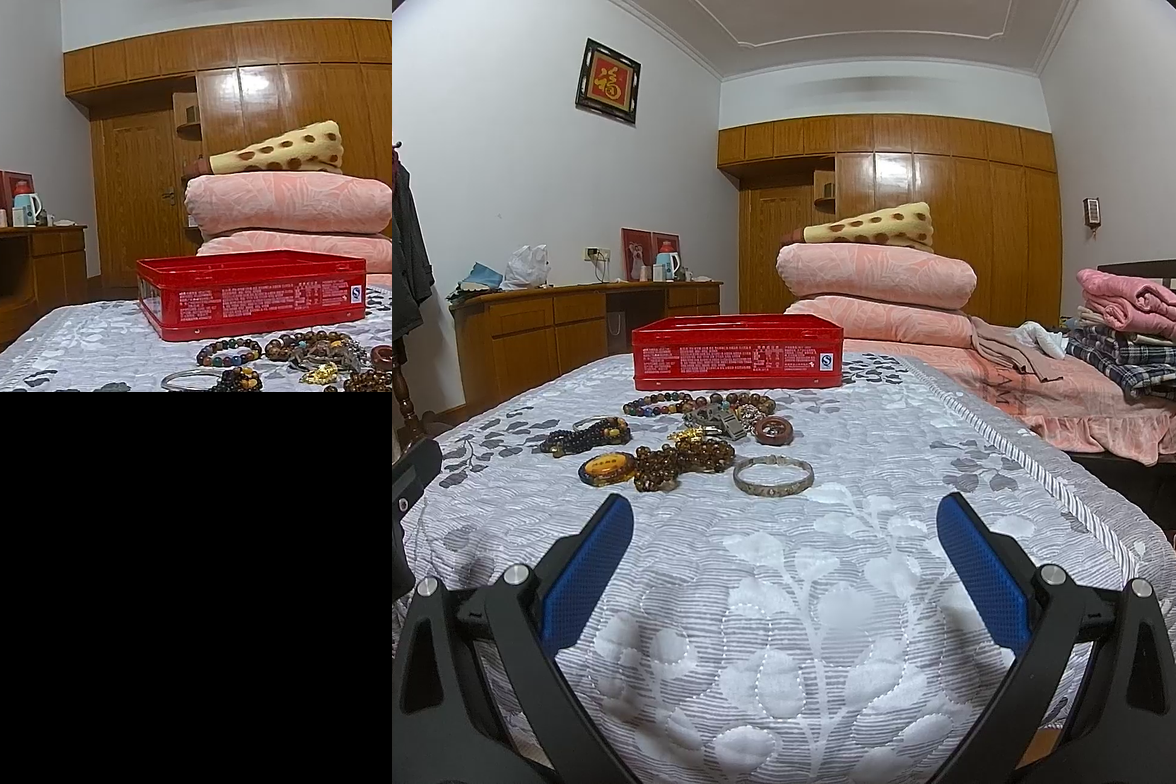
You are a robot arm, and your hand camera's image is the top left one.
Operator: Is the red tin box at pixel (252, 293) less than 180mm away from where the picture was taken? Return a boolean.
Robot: false
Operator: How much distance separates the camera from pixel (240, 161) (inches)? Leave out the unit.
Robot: 51.8
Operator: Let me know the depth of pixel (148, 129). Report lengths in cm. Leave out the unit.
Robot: 432.0
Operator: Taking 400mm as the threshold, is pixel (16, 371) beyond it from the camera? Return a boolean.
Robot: false
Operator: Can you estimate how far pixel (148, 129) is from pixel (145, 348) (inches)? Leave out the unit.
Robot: 159.8
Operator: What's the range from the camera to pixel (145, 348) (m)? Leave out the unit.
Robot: 0.373
